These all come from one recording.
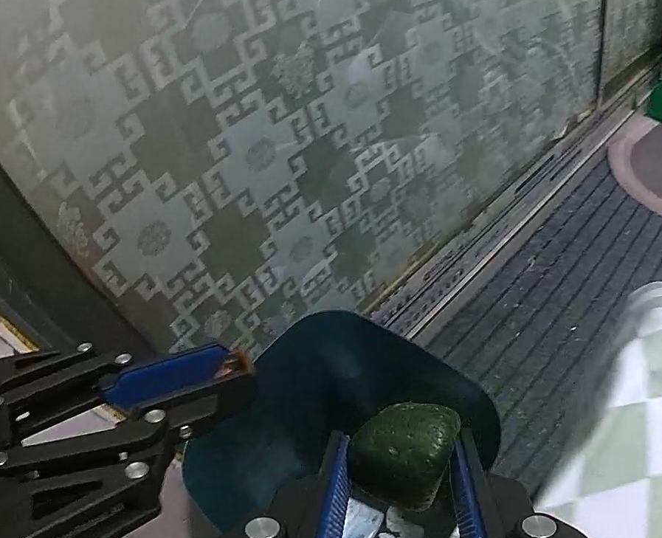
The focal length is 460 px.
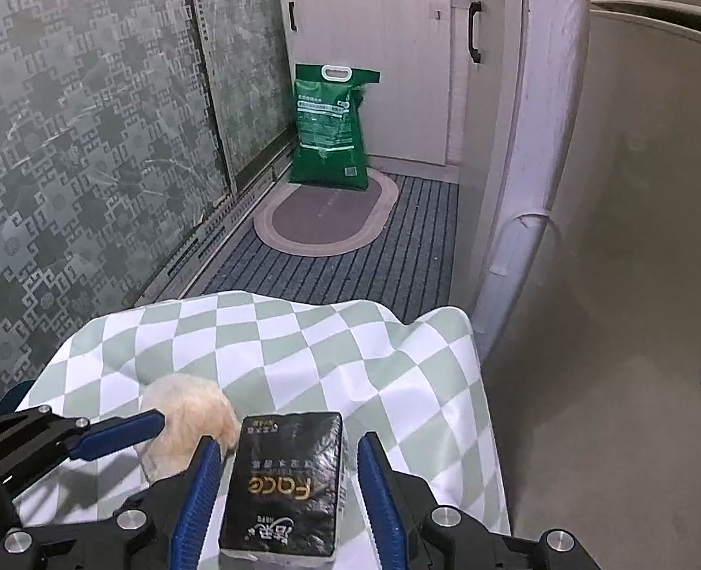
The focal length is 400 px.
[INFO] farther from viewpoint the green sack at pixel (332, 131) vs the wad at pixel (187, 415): the green sack
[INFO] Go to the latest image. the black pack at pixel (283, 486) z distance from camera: 6 in
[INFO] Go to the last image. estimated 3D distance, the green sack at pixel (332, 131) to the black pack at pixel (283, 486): 48 in
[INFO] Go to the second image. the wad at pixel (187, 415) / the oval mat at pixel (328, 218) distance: 40 in
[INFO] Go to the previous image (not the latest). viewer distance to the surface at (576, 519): 5 in
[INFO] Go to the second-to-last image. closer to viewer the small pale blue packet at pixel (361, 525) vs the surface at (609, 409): the surface at (609, 409)
